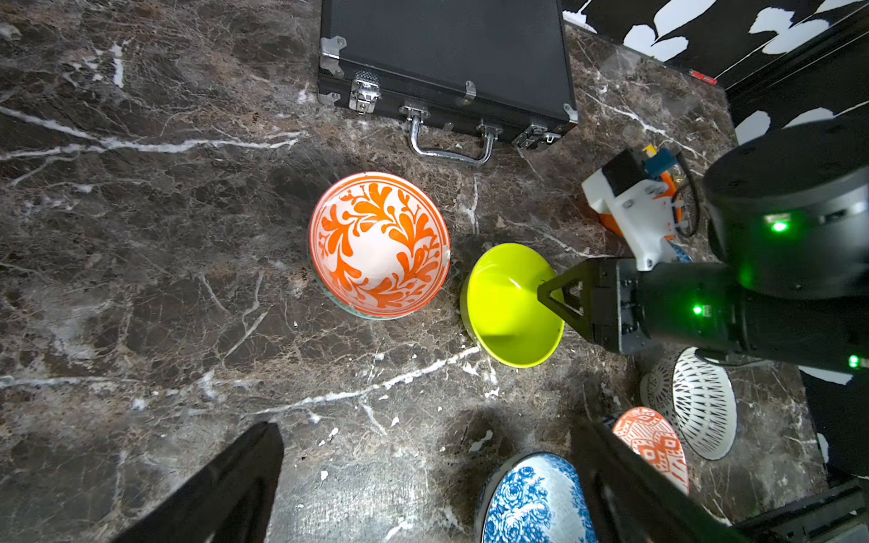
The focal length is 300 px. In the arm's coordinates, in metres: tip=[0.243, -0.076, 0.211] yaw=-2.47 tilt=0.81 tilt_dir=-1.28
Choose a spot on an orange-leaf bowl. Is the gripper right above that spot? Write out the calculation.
Orange-leaf bowl: pixel (378, 236)
Spot straight below the gripper: (347, 382)
Offset right in the picture ≈ 0.017 m
Offset up in the picture ≈ 0.123 m
Picture right, in the arm's axes = (cos(yaw), sin(yaw)) = (cos(-2.47), sin(-2.47)) = (-0.783, -0.622)
Picture up, in the arm's axes = (-sin(yaw), cos(yaw)) = (0.622, -0.783)
Move = offset right × picture right + offset up × picture up = 0.017 × (-0.783, -0.622) + 0.123 × (0.622, -0.783) = (0.063, -0.107) m
Target = tip + move = (0.243, -0.076) + (0.063, -0.107) = (0.306, -0.183) m
Length of the move = √(0.063² + (-0.107)²) = 0.124 m
Lined up (within 0.02 m)? 0.124 ≥ 0.02, so no
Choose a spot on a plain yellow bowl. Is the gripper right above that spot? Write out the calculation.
Plain yellow bowl: pixel (511, 323)
Spot straight below the gripper: (347, 382)
Offset right in the picture ≈ 0.168 m
Offset up in the picture ≈ 0.053 m
Picture right, in the arm's axes = (cos(yaw), sin(yaw)) = (cos(-2.47), sin(-2.47)) = (-0.783, -0.622)
Picture up, in the arm's axes = (-sin(yaw), cos(yaw)) = (0.622, -0.783)
Move = offset right × picture right + offset up × picture up = 0.168 × (-0.783, -0.622) + 0.053 × (0.622, -0.783) = (-0.099, -0.146) m
Target = tip + move = (0.243, -0.076) + (-0.099, -0.146) = (0.144, -0.222) m
Length of the move = √((-0.099)² + (-0.146)²) = 0.176 m
Lined up (within 0.02 m)? 0.176 ≥ 0.02, so no
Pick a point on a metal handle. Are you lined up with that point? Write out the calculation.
Metal handle: pixel (414, 111)
Spot straight below the gripper: (347, 382)
Offset right in the picture ≈ 0.051 m
Offset up in the picture ≈ 0.258 m
Picture right, in the arm's axes = (cos(yaw), sin(yaw)) = (cos(-2.47), sin(-2.47)) = (-0.783, -0.622)
Picture up, in the arm's axes = (-sin(yaw), cos(yaw)) = (0.622, -0.783)
Move = offset right × picture right + offset up × picture up = 0.051 × (-0.783, -0.622) + 0.258 × (0.622, -0.783) = (0.121, -0.234) m
Target = tip + move = (0.243, -0.076) + (0.121, -0.234) = (0.364, -0.310) m
Length of the move = √(0.121² + (-0.234)²) = 0.263 m
Lined up (within 0.02 m)? 0.263 ≥ 0.02, so no
